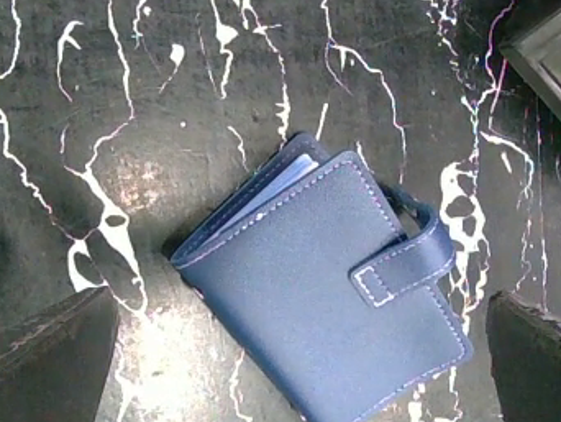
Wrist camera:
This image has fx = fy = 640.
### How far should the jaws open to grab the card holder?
3.6 in

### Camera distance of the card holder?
9.7 in

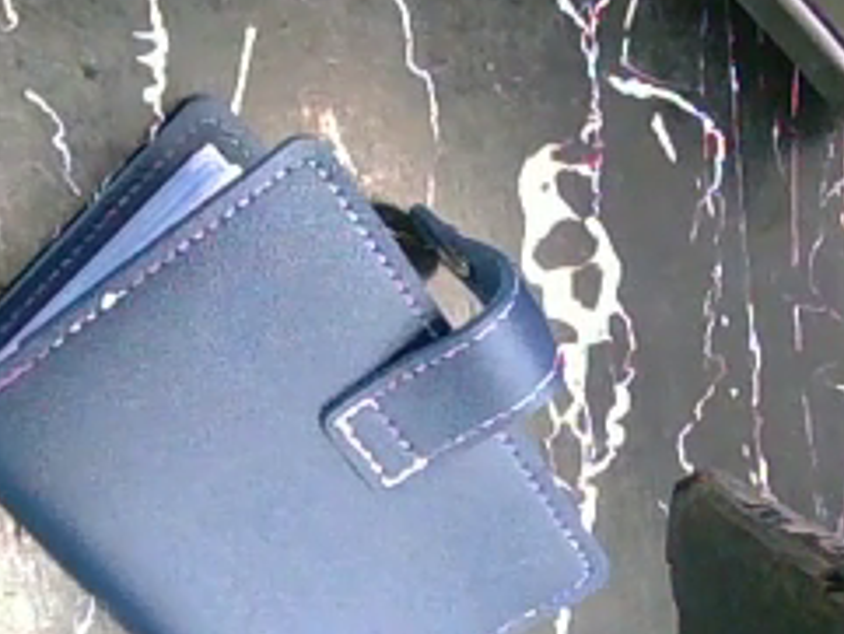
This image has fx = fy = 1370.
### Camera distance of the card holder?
9.1 in

